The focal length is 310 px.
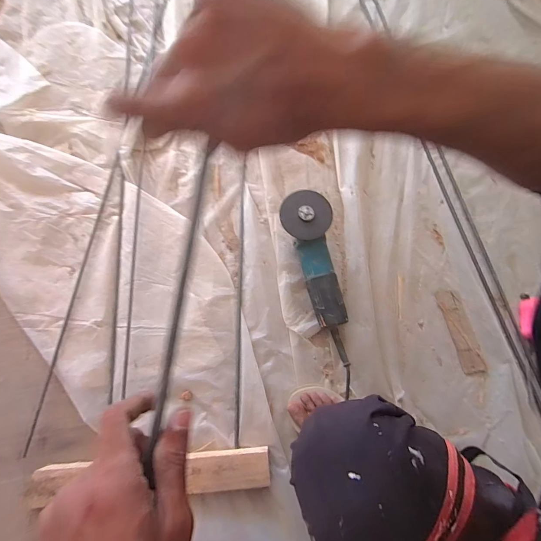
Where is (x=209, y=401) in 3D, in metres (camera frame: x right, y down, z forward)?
(-0.113, 0.245, 0.590)

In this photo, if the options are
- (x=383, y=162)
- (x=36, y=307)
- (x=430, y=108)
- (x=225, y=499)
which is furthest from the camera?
(x=383, y=162)

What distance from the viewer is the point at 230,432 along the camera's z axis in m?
0.574

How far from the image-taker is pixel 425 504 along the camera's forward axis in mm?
208

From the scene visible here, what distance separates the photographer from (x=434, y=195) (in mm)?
704

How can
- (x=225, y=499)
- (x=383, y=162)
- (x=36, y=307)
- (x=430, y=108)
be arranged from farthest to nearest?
(x=383, y=162)
(x=36, y=307)
(x=225, y=499)
(x=430, y=108)

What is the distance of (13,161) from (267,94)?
0.788 m

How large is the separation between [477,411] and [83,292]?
0.806 metres

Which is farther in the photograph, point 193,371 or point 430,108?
point 193,371

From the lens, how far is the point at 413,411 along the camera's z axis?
22.95 inches

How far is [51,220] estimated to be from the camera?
0.673 metres

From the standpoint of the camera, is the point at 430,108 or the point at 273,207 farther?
the point at 273,207

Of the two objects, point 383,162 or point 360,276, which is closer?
point 360,276

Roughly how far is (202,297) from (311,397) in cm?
28.3

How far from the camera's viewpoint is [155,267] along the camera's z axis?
0.648 meters

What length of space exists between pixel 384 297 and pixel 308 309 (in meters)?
0.156

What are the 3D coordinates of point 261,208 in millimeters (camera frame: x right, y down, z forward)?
(-19, -140, 706)

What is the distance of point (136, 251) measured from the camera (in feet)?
2.121

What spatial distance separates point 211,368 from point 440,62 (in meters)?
0.566

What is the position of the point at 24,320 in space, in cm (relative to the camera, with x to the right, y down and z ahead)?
(-47.4, 9.6, 61.9)

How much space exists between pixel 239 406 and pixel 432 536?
0.426 meters

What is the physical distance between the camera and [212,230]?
686mm

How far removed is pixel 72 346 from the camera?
60.9 cm
